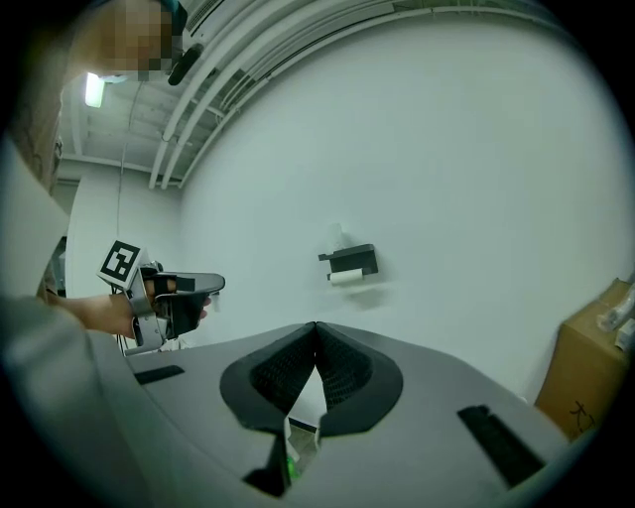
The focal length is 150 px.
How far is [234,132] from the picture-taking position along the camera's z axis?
1030 millimetres

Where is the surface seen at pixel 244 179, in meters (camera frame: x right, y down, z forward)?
(-0.485, -0.479, 0.877)

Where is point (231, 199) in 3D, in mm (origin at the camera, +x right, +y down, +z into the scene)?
(-613, -367, 949)

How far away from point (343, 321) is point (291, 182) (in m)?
0.658

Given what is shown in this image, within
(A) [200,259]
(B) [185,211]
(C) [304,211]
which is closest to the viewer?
(C) [304,211]

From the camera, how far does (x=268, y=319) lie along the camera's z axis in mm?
747

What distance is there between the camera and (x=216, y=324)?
110.5 centimetres

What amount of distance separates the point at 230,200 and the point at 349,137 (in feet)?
2.877

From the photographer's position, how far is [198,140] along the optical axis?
1368 mm

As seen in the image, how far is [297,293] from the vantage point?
2.132 feet

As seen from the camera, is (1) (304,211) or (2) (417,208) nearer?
(2) (417,208)

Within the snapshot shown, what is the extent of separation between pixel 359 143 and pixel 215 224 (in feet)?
3.808

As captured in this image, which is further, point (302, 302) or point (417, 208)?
point (302, 302)

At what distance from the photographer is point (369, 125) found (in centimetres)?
48.5

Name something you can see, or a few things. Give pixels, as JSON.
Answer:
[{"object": "holder", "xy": [349, 259]}]

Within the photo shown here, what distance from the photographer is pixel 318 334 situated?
3.93 inches

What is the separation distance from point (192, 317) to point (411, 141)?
0.779 metres

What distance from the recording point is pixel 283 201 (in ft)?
2.282
